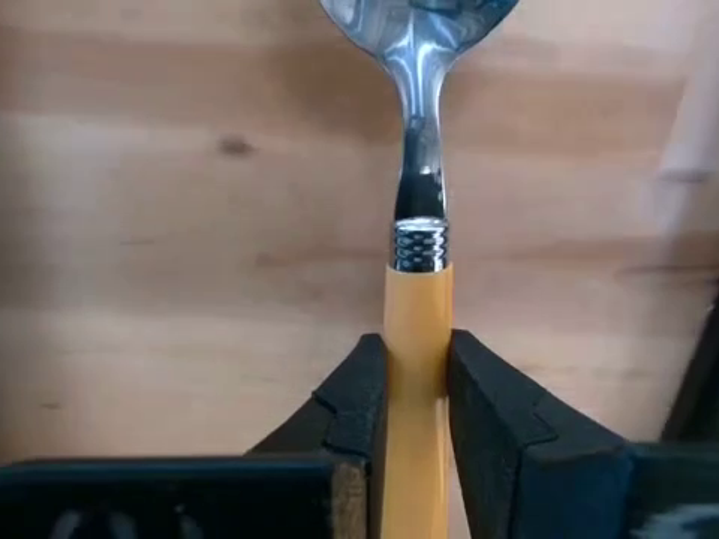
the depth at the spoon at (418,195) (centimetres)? Close to 8.8 cm.
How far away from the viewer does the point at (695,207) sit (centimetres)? 11.5 cm or so.
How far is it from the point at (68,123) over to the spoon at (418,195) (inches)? Roughly 2.8 in.
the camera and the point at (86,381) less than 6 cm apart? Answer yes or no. no
